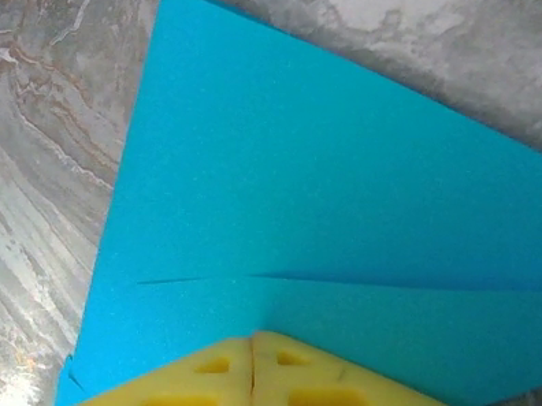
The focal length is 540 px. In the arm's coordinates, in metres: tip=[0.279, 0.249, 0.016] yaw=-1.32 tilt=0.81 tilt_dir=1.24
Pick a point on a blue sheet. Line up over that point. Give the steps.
Blue sheet: pixel (329, 200)
Spot straight below the gripper: (267, 356)
Error right in the picture ≈ 0.016 m
Error up in the picture ≈ 0.030 m
Picture right, in the arm's axes = (cos(yaw), sin(yaw)) = (cos(-1.32), sin(-1.32)) = (0.248, -0.969)
Picture up, in the arm's axes = (-sin(yaw), cos(yaw)) = (0.969, 0.248)
Move = error right · picture right + error up · picture up = 0.016 · (0.248, -0.969) + 0.030 · (0.969, 0.248) = (0.033, -0.008) m
New position = tip + move = (0.279, 0.249) + (0.033, -0.008) = (0.312, 0.241) m
Distance to move = √(0.033² + (-0.008)²) = 0.034 m
Already lined up (within 0.02 m)? 0.034 ≥ 0.02, so no
